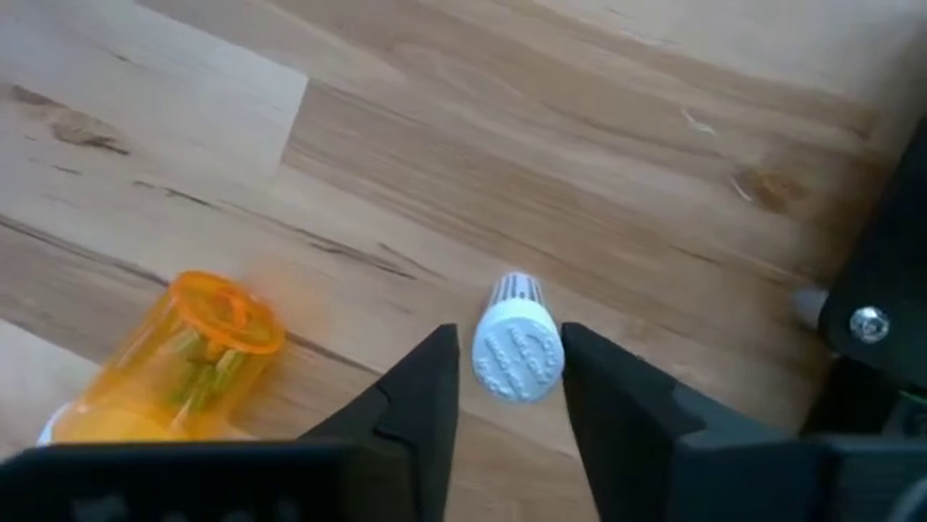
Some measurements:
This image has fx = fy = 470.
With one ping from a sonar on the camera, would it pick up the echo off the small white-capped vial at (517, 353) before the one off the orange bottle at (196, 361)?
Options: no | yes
yes
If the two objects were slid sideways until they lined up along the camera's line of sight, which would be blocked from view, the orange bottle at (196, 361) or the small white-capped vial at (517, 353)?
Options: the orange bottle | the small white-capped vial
the orange bottle
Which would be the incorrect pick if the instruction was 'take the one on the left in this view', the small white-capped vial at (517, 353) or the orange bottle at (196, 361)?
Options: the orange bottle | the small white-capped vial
the small white-capped vial
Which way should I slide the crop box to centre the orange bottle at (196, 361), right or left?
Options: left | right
left
